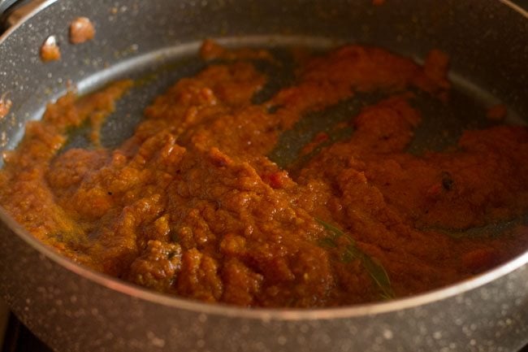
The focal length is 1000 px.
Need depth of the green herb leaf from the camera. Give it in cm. Approximately 36.3 cm.
